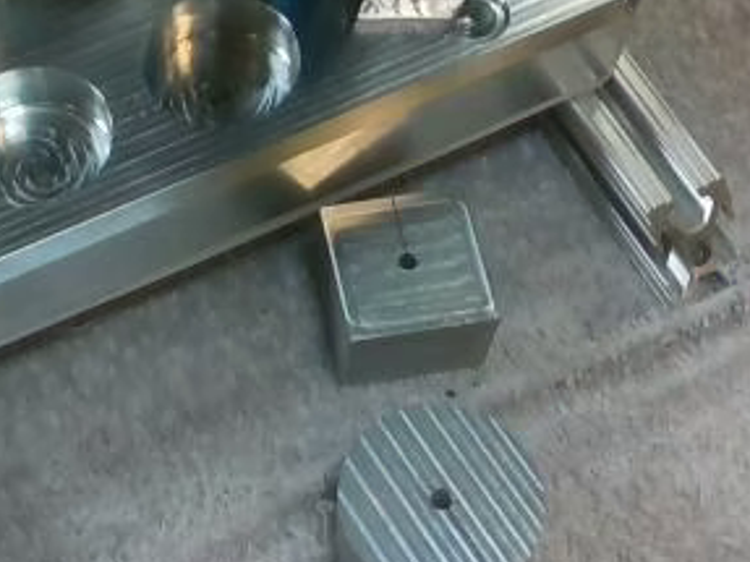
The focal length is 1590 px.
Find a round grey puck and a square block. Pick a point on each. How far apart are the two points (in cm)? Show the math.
Round grey puck: at (437, 487), depth ≈ 37.8 cm
Square block: at (408, 291), depth ≈ 40.4 cm
Offset in the image plane ≈ 4.6 cm
Depth offset = 40.4 - 37.8 = 2.6 cm
Total distance = √(offset in the image plane² + depth offset²) = √(4.6² + 2.6²) = 5.3 cm
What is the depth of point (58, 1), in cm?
41.4
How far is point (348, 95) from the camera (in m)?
0.400
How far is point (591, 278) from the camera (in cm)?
43.7
